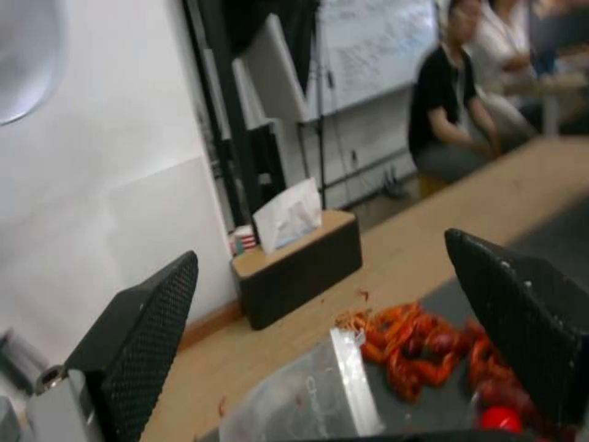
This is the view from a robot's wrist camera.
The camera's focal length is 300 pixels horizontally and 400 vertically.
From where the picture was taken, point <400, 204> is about 262.1 cm away.
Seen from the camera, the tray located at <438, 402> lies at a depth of 30.5 cm.
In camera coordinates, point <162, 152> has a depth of 49.2 cm.
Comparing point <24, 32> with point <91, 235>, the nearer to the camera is point <24, 32>.
